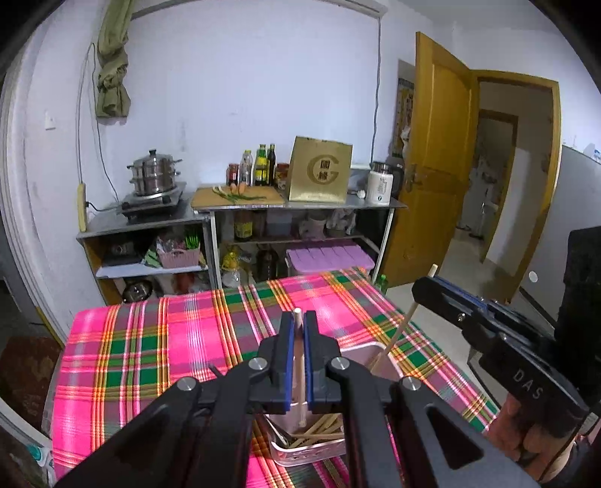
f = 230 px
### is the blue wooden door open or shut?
It's open, but it's yellow-brown, not blue.

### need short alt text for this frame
Gripper over a basket in a home kitchen

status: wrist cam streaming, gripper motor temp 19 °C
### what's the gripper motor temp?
19 °C

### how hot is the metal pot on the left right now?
Can't tell temperature from a photo.

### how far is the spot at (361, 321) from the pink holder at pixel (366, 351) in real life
Around 22.4 centimeters

